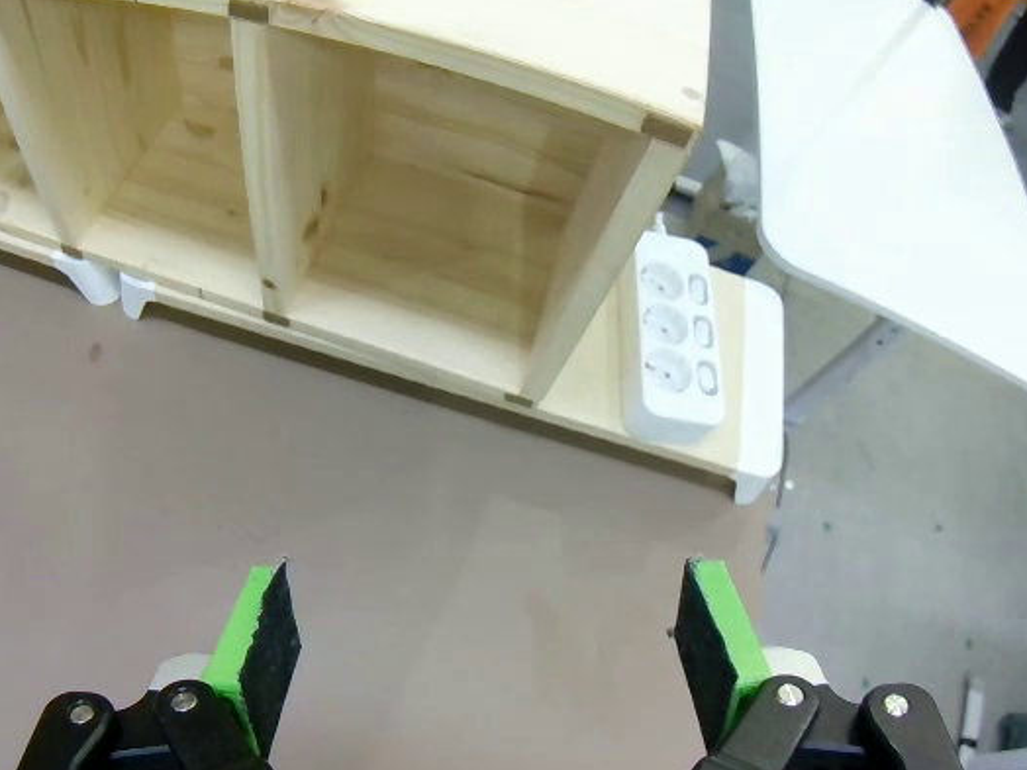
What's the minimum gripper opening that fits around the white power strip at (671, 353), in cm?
Roughly 7.8 cm.

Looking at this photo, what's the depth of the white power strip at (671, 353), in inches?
Roughly 20.7 in.

